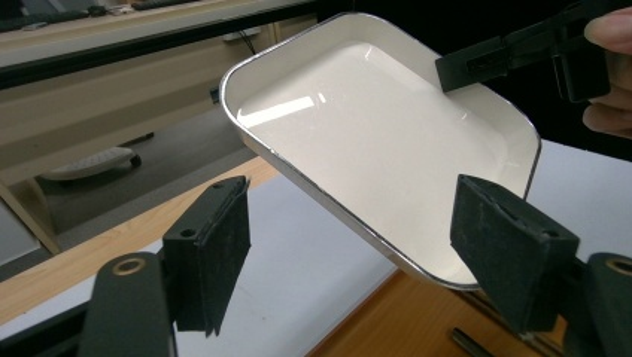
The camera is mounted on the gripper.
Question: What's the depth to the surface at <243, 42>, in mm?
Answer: The camera is 1370 mm from the surface at <243, 42>.

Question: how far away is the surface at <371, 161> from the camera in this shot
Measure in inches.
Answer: Maybe 7.6 in.

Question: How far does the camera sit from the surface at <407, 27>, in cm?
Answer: Roughly 107.5 cm.

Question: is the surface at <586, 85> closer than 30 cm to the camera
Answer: yes

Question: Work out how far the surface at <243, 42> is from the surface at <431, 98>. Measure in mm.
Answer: ~1317 mm

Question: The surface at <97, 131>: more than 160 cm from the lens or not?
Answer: no

